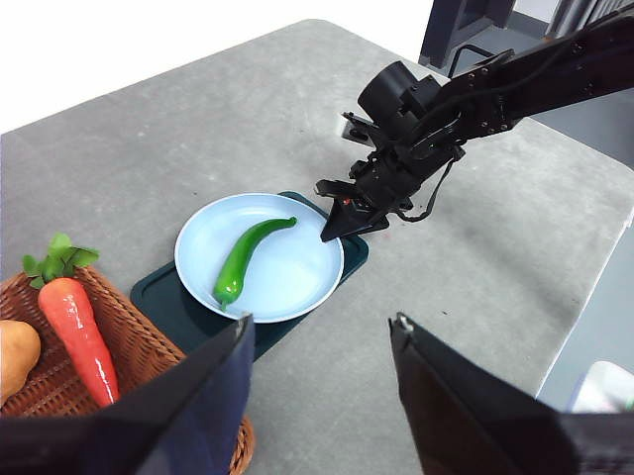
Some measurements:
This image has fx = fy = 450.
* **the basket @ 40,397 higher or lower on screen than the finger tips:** lower
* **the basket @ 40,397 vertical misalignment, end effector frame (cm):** down by 21.7
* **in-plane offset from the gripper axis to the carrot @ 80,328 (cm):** left by 22.9, down by 15.7
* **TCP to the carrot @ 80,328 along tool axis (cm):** 25.4
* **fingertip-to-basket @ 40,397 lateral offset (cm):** left by 26.8
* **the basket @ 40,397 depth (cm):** 42.5
